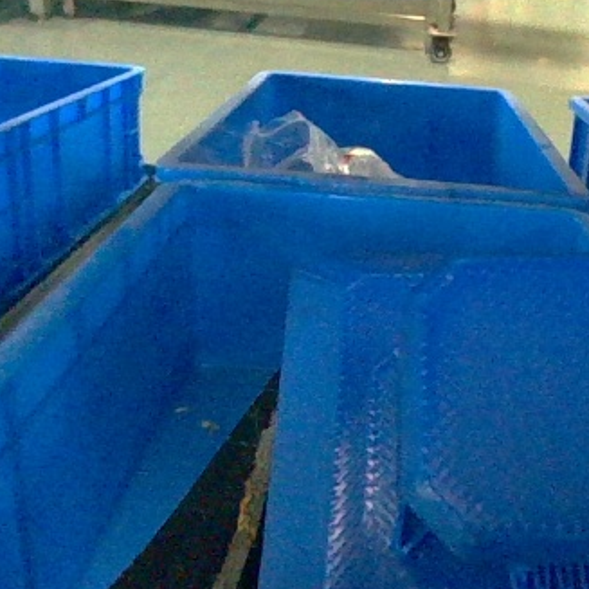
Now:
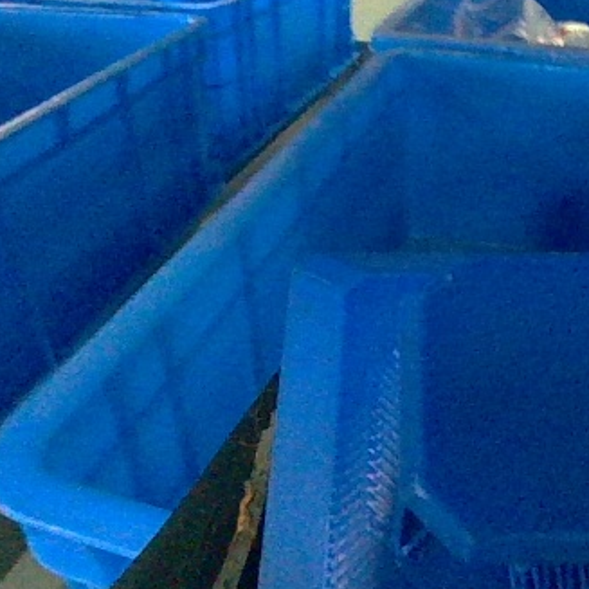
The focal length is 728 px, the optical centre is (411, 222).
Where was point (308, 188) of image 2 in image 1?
[86, 329]
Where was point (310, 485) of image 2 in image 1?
moved
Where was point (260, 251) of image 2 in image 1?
[29, 402]
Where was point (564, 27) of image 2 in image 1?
[349, 153]
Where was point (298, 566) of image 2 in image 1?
on the gripper
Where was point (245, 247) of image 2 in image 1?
[12, 400]
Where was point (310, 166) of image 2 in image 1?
[88, 306]
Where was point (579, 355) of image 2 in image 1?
on the gripper
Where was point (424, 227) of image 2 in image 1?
[215, 356]
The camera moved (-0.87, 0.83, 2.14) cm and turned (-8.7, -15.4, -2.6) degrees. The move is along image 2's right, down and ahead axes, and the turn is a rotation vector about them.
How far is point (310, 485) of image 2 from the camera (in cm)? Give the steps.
In image 1: it moved, so can't triangulate
Estimated depth ~ 6.5 cm
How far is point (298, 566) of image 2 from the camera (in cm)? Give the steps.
In image 1: it moves with the camera, so can't triangulate
Estimated depth ~ 6.2 cm
